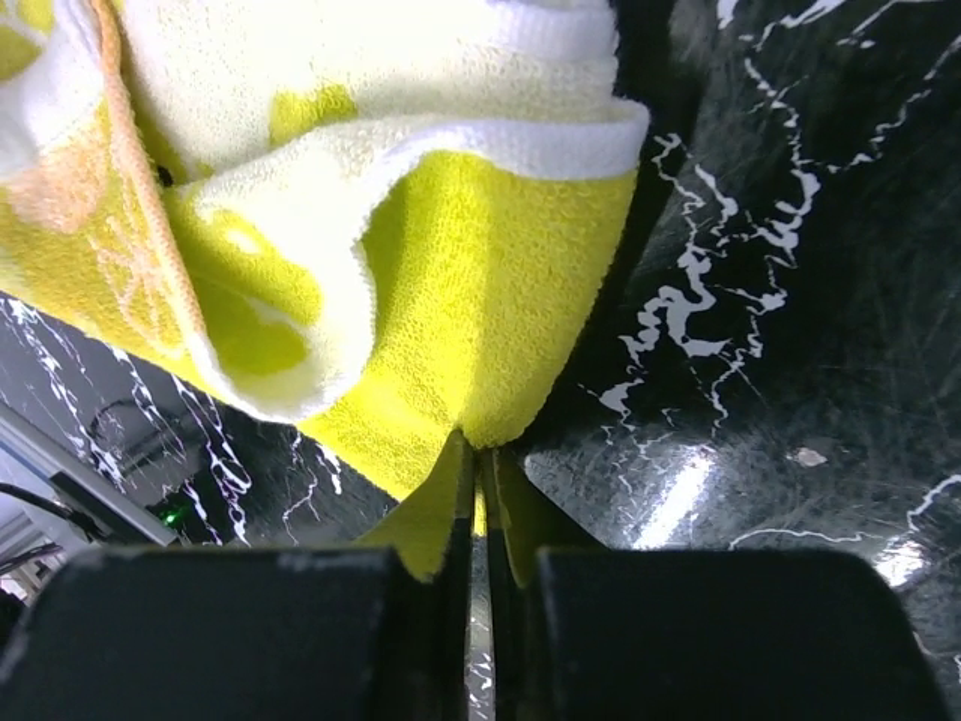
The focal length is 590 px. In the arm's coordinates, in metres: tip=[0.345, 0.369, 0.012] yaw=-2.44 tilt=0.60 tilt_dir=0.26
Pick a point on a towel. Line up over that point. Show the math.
Towel: at (376, 244)
Going straight down, the gripper lands at: (485, 436)
Offset right in the picture ≈ -0.013 m
Offset up in the picture ≈ 0.057 m
Picture right, in the arm's axes = (cos(yaw), sin(yaw)) = (cos(-2.44), sin(-2.44)) = (-0.764, -0.645)
Picture up, in the arm's axes = (-sin(yaw), cos(yaw)) = (0.645, -0.764)
Move = offset right * picture right + offset up * picture up = -0.013 * (-0.764, -0.645) + 0.057 * (0.645, -0.764) = (0.047, -0.035) m
Target = tip + move = (0.345, 0.369) + (0.047, -0.035) = (0.392, 0.334) m
Length of the move = sqrt(0.047^2 + (-0.035)^2) = 0.059 m
Lined up before the move (within 0.02 m)? 0.059 >= 0.02, so no
